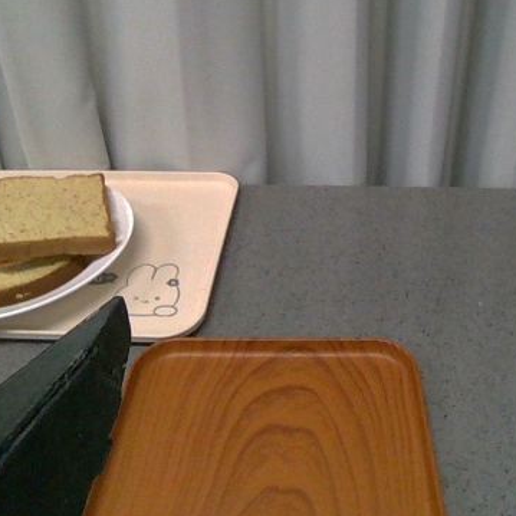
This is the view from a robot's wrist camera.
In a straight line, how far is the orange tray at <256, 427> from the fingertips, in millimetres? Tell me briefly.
That's about 339 mm.
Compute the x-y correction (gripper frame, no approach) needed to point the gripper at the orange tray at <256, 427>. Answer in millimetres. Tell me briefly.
Go 44 mm to the left and 280 mm down.
